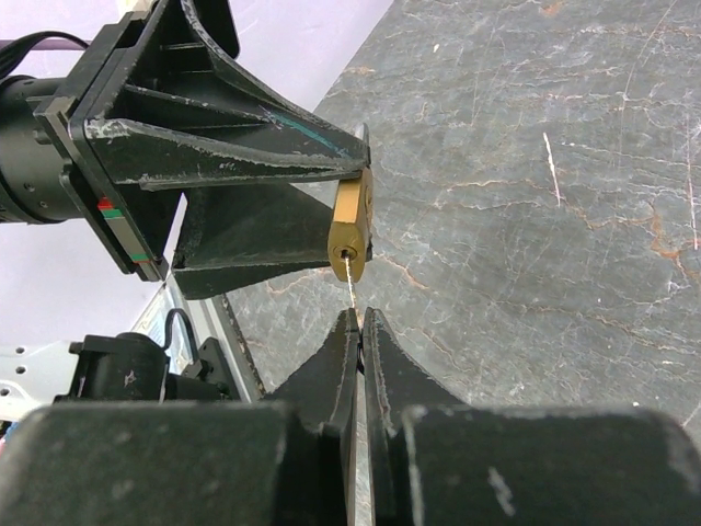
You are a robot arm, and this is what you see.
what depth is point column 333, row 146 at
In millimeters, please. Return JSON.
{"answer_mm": 154}

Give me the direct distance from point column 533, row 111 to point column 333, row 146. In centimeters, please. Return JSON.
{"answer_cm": 28.0}

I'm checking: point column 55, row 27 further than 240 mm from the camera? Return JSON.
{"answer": true}

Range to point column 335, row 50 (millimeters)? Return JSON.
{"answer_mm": 677}

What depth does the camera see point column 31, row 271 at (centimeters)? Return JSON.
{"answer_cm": 64.9}

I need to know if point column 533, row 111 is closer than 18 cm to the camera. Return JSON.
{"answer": false}

